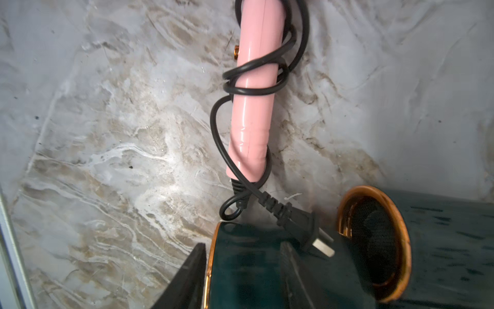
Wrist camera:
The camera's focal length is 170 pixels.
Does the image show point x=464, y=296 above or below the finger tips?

Below

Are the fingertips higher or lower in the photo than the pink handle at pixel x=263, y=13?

Lower

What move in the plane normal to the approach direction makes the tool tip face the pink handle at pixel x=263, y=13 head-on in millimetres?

14 millimetres to the right and 118 millimetres up

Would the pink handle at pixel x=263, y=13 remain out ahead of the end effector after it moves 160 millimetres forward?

No

